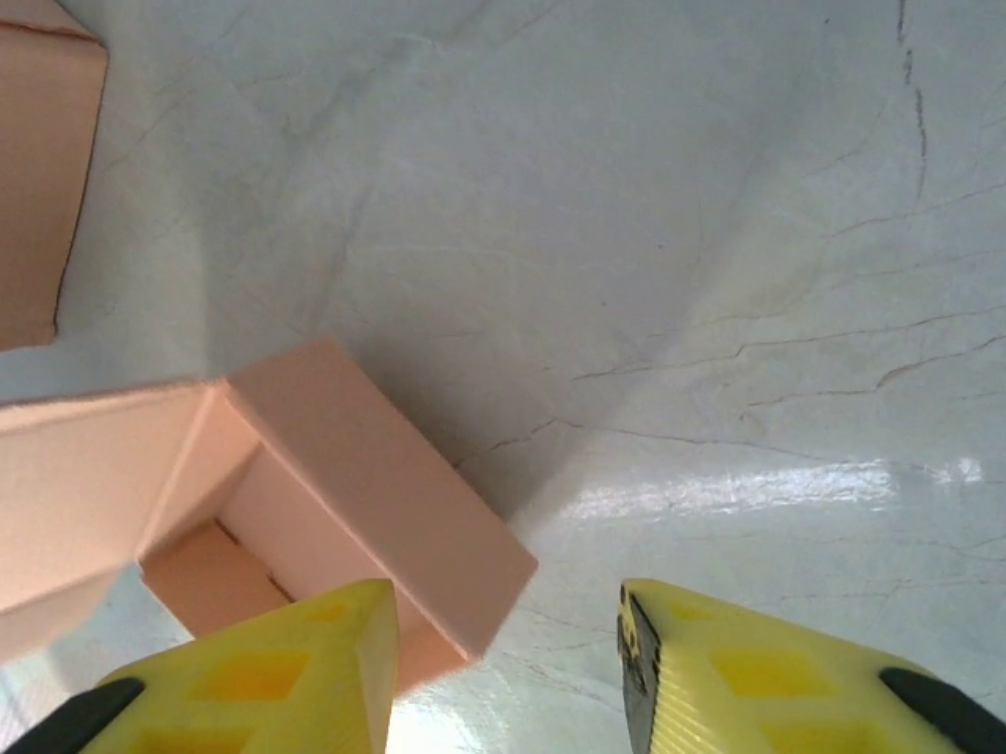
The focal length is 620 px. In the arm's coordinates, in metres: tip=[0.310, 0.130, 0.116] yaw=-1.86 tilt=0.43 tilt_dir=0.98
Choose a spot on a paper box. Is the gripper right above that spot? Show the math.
Paper box: pixel (263, 487)
Going straight down, the gripper lands at: (644, 387)
Gap right in the image ≈ -0.158 m
Gap up in the image ≈ -0.066 m
Image right, in the arm's axes = (cos(yaw), sin(yaw)) = (cos(-1.86), sin(-1.86)) = (-0.285, -0.958)
Image up, in the arm's axes = (-sin(yaw), cos(yaw)) = (0.958, -0.285)
Move = gap right · image right + gap up · image up = -0.158 · (-0.285, -0.958) + (-0.066) · (0.958, -0.285) = (-0.018, 0.170) m
Target = tip + move = (0.310, 0.130) + (-0.018, 0.170) = (0.292, 0.300) m
Distance to move = √((-0.018)² + 0.170²) = 0.171 m
Lined up (within 0.02 m)? 0.171 ≥ 0.02, so no
